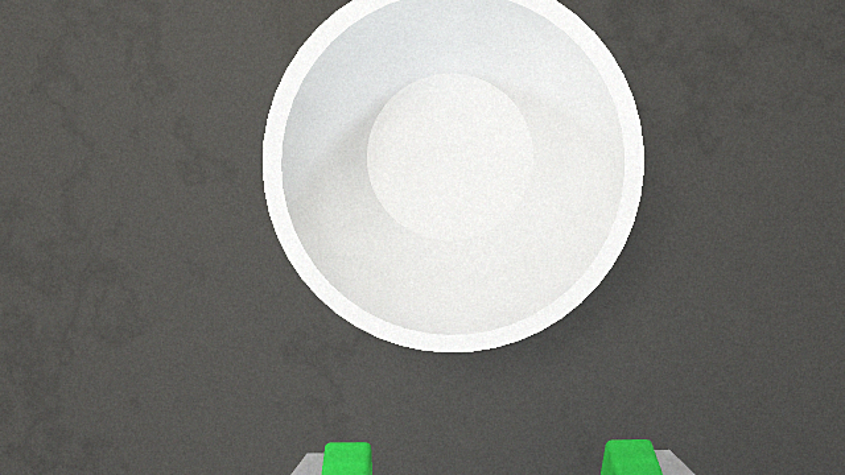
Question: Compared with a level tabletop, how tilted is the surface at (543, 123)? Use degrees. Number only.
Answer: 65

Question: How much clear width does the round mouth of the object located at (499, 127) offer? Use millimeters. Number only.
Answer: 88

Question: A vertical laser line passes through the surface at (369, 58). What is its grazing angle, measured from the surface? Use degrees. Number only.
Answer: 21

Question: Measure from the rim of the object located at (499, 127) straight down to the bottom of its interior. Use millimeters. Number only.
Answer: 48

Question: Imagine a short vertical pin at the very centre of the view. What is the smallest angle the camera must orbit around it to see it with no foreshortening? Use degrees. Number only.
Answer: 81

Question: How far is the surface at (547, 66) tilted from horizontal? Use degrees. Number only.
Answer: 69

